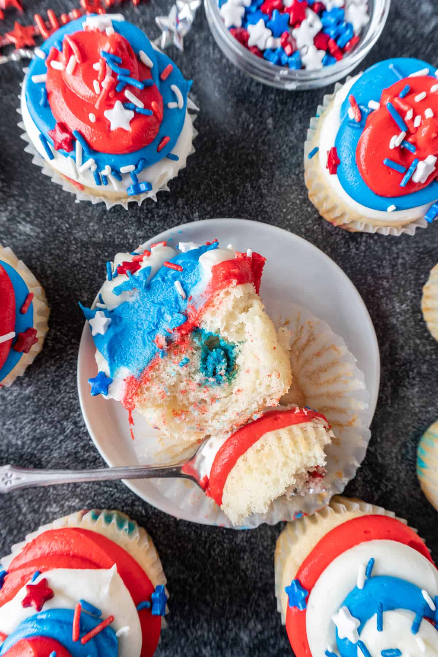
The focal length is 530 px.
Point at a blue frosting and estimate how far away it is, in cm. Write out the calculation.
Pixel: (163, 87)
Edge pixels: (27, 74), (183, 119)
Size in pixels = √((183 - 27)² + (119 - 74)²) = 162 px
Physical size ≈ 6.5 cm
Distance from the camera = focal length × physical size / size in pixels = 530 × 6.5 / 162 = 21.3 cm
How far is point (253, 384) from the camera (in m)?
0.208
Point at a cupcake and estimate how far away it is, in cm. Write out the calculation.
Pixel: (188, 338)
Edge pixels: (117, 255), (251, 417)
Size in pixels = √((251 - 117)² + (417 - 255)²) = 210 px
Physical size ≈ 8.4 cm
Distance from the camera = focal length × physical size / size in pixels = 530 × 8.4 / 210 = 21.2 cm
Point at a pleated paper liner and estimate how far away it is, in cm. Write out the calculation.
Pixel: (312, 390)
Edge pixels: (198, 516), (354, 362)
Size in pixels = √((354 - 198)² + (516 - 362)²) = 219 px
Physical size ≈ 10.2 cm
Distance from the camera = focal length × physical size / size in pixels = 530 × 10.2 / 219 = 24.7 cm
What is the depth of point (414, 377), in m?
0.273
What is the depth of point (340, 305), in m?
0.252
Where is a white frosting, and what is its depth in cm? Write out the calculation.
Pixel: (114, 185)
Edge pixels: (34, 147), (181, 168)
Size in pixels = √((181 - 34)² + (168 - 147)²) = 148 px
Physical size ≈ 6.2 cm
Distance from the camera = focal length × physical size / size in pixels = 530 × 6.2 / 148 = 22.2 cm
